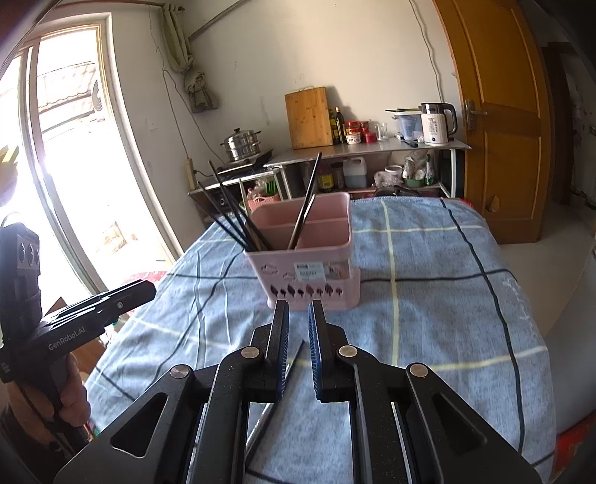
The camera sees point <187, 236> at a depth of 5.2 feet.
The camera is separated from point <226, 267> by 1.6 feet.
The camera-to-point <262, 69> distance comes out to 4.3 feet.
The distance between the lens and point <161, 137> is 4.1 feet.
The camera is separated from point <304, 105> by 4.6 feet.
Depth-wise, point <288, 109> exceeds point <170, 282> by 3.1 feet.
